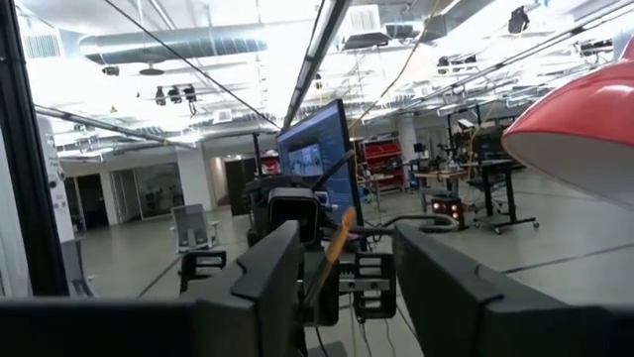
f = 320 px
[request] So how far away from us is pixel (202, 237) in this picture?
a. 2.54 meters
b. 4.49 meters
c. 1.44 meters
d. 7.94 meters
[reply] b
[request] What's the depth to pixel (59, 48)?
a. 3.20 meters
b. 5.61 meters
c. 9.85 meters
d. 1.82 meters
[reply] a
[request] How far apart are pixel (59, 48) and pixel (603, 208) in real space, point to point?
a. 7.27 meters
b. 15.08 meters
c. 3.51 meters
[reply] a
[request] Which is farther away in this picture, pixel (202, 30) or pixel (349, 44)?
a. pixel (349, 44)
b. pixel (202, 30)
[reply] a
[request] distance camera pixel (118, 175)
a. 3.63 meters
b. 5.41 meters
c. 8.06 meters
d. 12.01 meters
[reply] b
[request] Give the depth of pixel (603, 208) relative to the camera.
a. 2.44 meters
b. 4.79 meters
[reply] b
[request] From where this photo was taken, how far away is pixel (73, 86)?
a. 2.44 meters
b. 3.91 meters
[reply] b
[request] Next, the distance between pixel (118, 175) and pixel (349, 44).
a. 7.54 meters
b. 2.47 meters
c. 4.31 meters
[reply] c
